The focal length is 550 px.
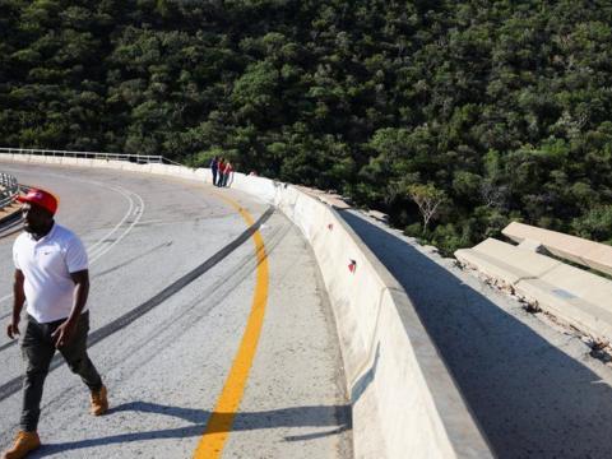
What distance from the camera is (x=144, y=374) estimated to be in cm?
539

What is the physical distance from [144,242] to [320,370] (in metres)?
8.36

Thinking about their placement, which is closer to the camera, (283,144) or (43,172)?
(43,172)

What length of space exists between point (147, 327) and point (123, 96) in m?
71.9

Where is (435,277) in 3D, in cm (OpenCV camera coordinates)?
(225, 83, 935)

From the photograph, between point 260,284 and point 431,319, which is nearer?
point 431,319

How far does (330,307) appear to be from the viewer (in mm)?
7413

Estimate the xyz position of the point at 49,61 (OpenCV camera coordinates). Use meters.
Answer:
(-34.71, -22.74, 76.68)

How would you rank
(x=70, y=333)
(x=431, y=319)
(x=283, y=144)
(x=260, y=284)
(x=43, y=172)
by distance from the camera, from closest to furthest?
1. (x=70, y=333)
2. (x=431, y=319)
3. (x=260, y=284)
4. (x=43, y=172)
5. (x=283, y=144)

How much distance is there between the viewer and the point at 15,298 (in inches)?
176

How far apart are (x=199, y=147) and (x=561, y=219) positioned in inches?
1729

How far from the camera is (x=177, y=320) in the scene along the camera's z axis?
6991 mm

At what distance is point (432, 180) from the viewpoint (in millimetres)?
68378

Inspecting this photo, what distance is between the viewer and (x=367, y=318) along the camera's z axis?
5.21 m

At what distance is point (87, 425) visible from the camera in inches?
176

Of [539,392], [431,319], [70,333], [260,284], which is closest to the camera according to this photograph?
[70,333]

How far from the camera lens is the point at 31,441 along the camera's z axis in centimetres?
406

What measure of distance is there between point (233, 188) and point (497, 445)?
25.5m

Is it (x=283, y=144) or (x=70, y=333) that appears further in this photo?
(x=283, y=144)

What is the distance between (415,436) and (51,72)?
3202 inches

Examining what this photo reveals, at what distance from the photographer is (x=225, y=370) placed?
17.8 feet

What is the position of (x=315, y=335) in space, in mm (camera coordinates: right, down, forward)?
(115, 1238, 6348)

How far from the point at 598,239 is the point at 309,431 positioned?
59726mm
